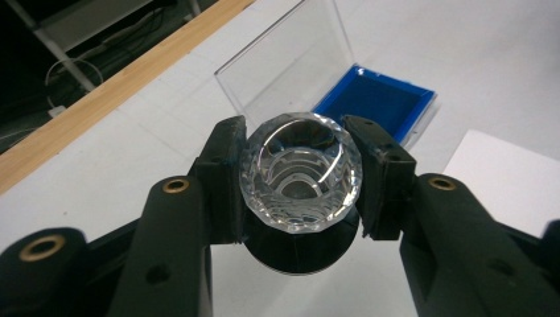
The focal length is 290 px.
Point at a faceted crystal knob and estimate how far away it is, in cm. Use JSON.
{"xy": [300, 176], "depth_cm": 9.6}
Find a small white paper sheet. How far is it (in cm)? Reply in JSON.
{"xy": [510, 176], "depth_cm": 21.8}
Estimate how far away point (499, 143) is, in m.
0.236
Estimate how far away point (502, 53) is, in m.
0.292
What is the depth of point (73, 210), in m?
0.268
